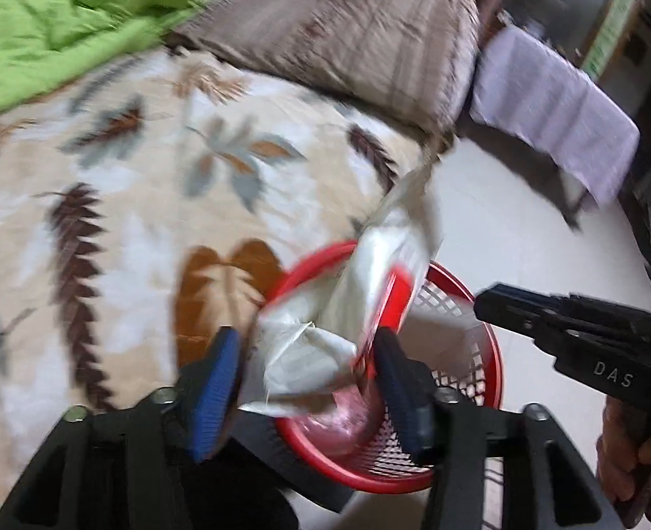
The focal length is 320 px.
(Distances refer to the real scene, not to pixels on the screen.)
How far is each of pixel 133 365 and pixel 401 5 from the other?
2.111ft

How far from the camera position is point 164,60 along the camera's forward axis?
1.460 feet

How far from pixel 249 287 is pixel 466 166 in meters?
1.494

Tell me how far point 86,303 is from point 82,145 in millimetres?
226

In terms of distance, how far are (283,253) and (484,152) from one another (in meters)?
1.774

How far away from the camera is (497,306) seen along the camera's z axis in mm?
160

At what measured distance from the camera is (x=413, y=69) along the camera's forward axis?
1.336 ft

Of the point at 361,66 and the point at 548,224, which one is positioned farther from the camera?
the point at 548,224

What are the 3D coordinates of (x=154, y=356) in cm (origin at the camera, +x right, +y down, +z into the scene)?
(-11.4, 6.3, 18.6)

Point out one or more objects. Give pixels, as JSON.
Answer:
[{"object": "red mesh basket", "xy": [495, 366]}]

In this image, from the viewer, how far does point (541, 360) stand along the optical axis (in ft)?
2.870

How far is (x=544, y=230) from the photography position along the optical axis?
1.315 m

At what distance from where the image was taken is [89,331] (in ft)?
0.560

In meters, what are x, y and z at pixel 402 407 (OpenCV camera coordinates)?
(0.020, 0.037, 0.076)

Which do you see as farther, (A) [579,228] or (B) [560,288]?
(A) [579,228]

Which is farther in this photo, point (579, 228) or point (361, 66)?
point (579, 228)

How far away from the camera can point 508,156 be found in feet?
5.623

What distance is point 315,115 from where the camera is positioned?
0.409 meters
